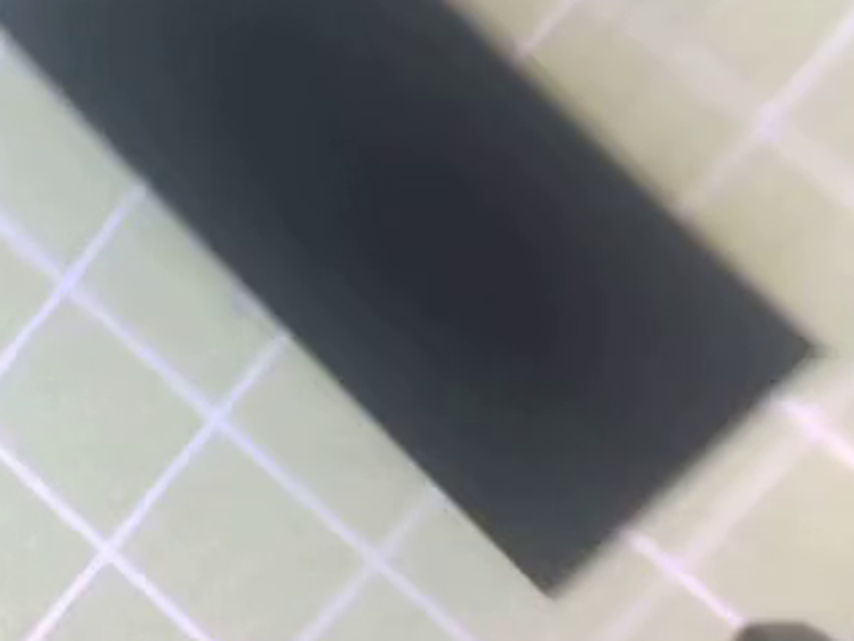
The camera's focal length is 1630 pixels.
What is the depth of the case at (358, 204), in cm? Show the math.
True size ≈ 6.7 cm
Edges: (261, 302), (507, 56)
Apparent size = √((507 − 261)² + (302 − 56)²) = 348 px
Distance = focal length × true size ÷ apparent size = 1630 × 6.7 ÷ 348 = 31.4 cm
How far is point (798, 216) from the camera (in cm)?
34.6
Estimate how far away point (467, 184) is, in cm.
31.9
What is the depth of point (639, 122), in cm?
35.6
